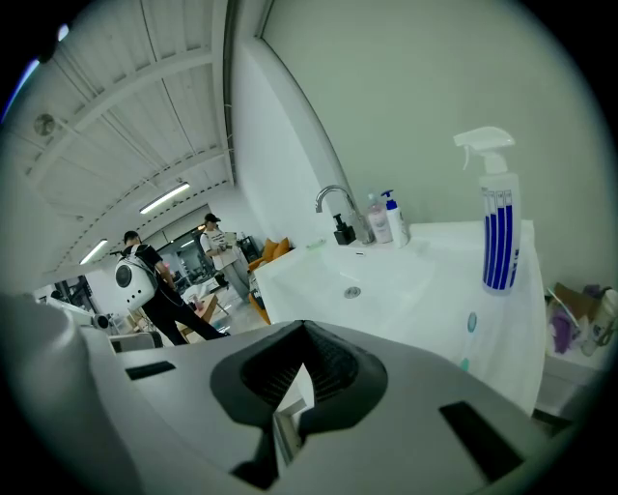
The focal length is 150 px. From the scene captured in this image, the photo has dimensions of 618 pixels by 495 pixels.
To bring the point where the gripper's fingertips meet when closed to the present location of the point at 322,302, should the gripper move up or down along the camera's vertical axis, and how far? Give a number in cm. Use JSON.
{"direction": "down", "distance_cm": 16.4}

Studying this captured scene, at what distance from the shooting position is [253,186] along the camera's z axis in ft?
7.228

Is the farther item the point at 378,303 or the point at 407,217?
the point at 407,217

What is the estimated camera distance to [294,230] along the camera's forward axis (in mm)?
1497

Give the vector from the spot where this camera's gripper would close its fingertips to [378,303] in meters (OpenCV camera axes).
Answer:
(0.249, 0.124, 0.333)

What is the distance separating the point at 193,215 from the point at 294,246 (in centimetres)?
387.1

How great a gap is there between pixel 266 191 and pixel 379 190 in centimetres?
143.4

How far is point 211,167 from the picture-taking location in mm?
2765

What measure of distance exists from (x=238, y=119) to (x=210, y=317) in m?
2.516

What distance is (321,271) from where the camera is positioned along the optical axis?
0.787 m

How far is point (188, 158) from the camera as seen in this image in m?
2.035

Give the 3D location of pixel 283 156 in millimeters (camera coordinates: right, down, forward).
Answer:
(-155, -667, 931)

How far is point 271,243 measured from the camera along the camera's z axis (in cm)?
237.7

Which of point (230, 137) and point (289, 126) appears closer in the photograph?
point (289, 126)

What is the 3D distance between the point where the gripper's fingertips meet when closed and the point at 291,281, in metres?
0.655

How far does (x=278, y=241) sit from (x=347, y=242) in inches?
75.67

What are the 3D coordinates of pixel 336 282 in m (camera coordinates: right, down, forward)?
(0.143, 0.152, 0.651)

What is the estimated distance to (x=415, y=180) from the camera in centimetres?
47.6

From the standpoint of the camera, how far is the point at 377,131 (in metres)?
0.495

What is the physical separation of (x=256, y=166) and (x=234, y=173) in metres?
2.356

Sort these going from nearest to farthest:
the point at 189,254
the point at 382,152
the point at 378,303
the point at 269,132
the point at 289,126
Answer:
the point at 378,303, the point at 382,152, the point at 289,126, the point at 269,132, the point at 189,254

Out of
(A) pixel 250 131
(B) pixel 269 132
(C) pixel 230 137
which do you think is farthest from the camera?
(C) pixel 230 137

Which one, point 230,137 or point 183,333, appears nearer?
point 183,333

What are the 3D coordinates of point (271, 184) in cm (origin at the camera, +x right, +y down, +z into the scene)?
(-34.6, -67.8, 141.8)

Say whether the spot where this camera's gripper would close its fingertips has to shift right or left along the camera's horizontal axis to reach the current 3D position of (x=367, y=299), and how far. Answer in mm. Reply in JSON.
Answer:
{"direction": "right", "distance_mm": 227}

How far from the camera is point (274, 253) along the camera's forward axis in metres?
1.991

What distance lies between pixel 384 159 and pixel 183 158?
10.497 feet
